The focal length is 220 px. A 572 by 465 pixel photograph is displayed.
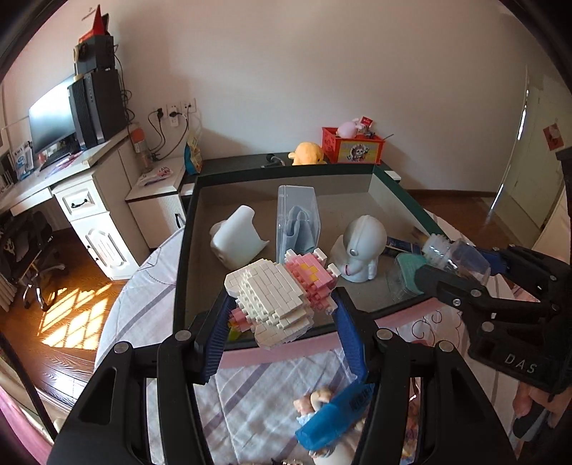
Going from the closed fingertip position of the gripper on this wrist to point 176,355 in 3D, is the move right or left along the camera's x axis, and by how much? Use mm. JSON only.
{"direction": "left", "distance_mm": 36}

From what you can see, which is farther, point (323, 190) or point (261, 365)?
point (323, 190)

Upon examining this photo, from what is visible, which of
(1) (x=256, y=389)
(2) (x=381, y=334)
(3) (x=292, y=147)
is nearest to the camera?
(2) (x=381, y=334)

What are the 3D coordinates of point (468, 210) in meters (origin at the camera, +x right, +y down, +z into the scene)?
(1.867, -0.251, 1.600)

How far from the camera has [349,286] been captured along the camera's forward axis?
0.698 feet

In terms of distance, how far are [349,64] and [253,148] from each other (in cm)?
77.9

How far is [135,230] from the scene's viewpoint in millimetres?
959

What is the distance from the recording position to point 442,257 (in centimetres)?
12.5

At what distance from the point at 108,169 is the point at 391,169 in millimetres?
1468

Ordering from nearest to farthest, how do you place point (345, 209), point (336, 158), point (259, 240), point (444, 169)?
point (259, 240), point (345, 209), point (336, 158), point (444, 169)

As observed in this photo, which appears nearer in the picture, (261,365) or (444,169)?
(261,365)

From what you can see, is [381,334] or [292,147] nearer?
[381,334]

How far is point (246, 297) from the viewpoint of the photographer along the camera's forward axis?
8.9cm

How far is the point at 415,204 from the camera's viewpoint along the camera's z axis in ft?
0.796

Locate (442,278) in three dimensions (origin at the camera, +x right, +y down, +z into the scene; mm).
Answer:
(99, 26, 108)

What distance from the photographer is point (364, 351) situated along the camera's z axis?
67 millimetres

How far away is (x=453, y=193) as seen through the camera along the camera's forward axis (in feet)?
5.701

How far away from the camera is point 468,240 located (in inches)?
10.56

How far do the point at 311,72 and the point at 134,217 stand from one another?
3.971 ft

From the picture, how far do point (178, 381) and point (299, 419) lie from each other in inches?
4.71

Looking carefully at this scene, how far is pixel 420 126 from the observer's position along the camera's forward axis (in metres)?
1.241

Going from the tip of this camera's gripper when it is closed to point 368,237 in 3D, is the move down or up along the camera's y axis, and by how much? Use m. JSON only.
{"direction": "up", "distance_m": 0.033}

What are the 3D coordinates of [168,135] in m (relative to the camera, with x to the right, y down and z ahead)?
(-0.630, -0.559, 1.028)

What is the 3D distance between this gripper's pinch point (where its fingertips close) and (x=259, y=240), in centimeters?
10.3

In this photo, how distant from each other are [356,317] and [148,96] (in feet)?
4.398

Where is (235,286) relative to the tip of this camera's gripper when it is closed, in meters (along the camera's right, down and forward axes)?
(-0.020, -0.012, -0.035)

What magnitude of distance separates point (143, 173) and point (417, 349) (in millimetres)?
1293
